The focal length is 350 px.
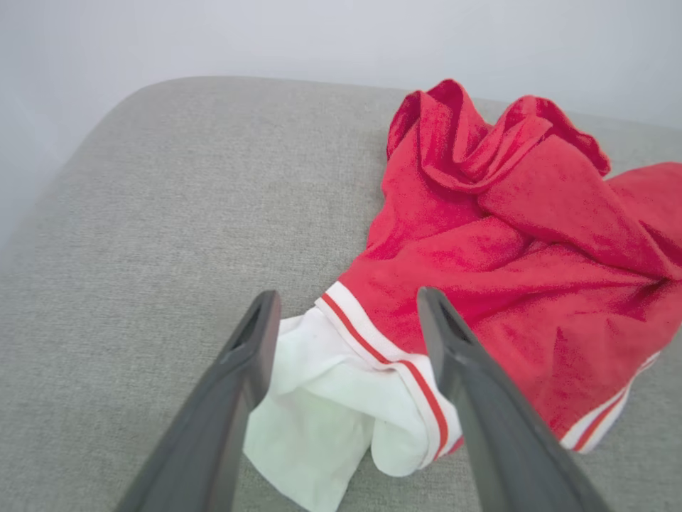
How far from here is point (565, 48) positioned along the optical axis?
452 millimetres

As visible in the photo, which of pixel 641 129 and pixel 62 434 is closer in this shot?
pixel 62 434

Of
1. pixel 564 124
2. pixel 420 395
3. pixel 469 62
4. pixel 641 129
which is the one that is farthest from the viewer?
pixel 469 62

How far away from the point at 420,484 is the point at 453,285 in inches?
3.95

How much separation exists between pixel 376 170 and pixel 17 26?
619mm

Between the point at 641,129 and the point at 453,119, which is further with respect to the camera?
the point at 641,129

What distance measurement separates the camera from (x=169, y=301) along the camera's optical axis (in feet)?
0.727

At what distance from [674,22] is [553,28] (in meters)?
0.163

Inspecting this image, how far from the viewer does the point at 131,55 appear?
0.521m

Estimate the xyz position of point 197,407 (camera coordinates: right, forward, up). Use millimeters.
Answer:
(-26, 64, -28)

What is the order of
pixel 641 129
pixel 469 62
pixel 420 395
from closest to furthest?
1. pixel 420 395
2. pixel 641 129
3. pixel 469 62

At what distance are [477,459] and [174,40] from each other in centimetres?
61.4

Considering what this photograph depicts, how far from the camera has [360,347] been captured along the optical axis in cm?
17.7

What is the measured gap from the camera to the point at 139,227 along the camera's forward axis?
0.839ft

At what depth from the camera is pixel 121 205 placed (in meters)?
0.270

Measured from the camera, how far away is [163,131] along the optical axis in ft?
1.068

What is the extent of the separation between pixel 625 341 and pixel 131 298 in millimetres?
280

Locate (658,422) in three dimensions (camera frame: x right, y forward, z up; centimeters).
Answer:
(17.5, 18.1, -9.2)

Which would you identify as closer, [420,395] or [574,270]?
[420,395]

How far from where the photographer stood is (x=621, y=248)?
0.181 meters

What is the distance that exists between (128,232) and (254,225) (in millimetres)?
91

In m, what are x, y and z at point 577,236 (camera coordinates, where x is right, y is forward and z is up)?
(0.133, 0.189, 0.011)

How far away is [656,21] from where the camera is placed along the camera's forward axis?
415mm
